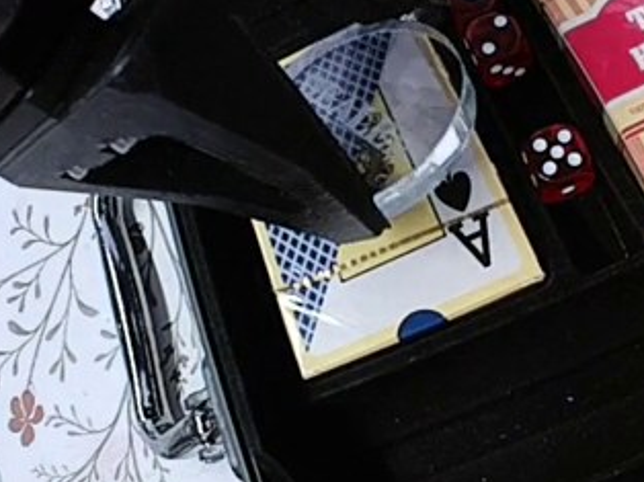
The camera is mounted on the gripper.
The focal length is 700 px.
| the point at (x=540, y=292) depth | 16.0 cm |
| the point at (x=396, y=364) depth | 16.7 cm |
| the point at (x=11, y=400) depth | 23.3 cm |
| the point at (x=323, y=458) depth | 16.8 cm |
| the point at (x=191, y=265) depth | 18.1 cm |
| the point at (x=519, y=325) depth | 16.7 cm |
